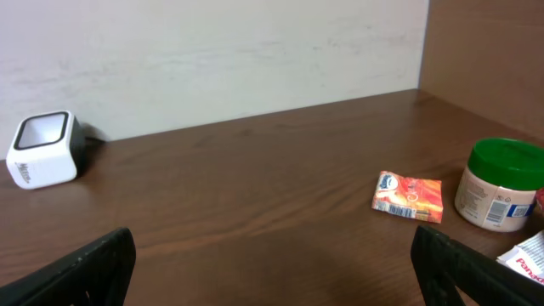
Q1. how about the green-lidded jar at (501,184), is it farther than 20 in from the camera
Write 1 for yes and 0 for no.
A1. 0

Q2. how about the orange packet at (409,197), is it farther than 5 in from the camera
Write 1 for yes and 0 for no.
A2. 1

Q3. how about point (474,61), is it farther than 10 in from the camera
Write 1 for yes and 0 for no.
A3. 1

